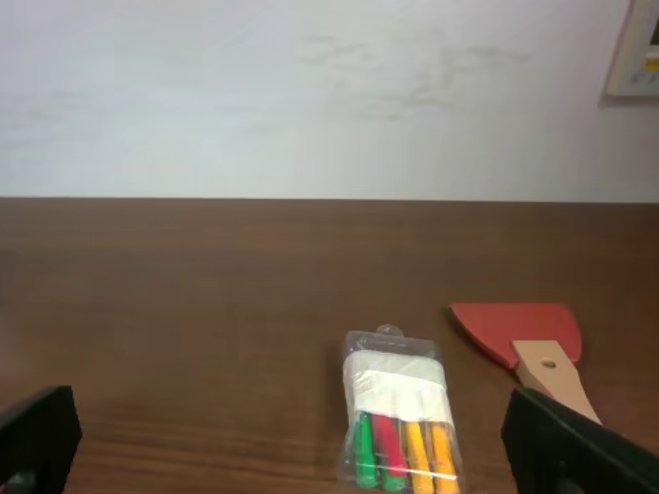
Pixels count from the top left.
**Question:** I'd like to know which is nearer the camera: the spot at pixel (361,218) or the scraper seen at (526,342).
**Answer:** the scraper seen at (526,342)

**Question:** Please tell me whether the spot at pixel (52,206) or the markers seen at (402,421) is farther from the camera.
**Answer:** the spot at pixel (52,206)

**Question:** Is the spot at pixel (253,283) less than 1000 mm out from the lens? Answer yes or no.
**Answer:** yes

